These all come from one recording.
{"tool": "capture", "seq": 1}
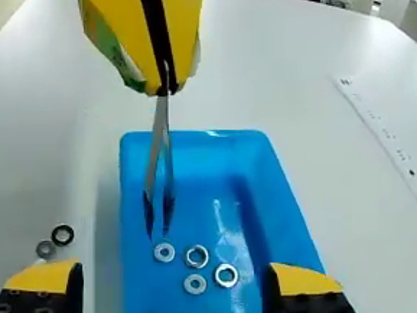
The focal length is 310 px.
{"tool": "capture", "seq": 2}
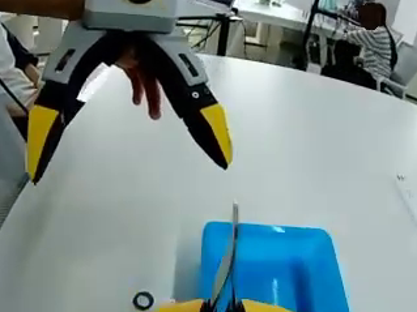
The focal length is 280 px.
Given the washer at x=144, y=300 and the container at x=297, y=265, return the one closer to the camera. washer
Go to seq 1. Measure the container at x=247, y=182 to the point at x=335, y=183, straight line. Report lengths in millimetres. 106
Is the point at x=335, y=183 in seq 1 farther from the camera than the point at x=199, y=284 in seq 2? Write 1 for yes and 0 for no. 1
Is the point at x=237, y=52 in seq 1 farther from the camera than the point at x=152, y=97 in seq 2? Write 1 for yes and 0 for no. 1
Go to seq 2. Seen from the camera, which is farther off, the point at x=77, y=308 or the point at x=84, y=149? point at x=84, y=149
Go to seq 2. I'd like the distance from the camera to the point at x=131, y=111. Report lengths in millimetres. 477
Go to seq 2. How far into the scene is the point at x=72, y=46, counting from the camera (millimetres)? 177
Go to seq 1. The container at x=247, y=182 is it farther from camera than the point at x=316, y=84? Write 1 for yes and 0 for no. 0
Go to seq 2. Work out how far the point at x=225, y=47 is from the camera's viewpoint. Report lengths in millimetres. 1025
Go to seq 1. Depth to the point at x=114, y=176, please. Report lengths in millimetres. 263
